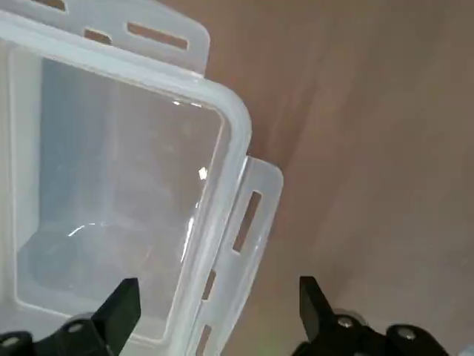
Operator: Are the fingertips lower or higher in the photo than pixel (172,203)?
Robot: lower
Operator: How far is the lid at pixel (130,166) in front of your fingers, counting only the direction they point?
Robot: 120 millimetres
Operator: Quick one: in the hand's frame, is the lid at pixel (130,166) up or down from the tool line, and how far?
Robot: up 53 millimetres
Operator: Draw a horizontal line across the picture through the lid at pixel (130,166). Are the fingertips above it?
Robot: no
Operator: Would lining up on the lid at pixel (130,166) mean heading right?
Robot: no
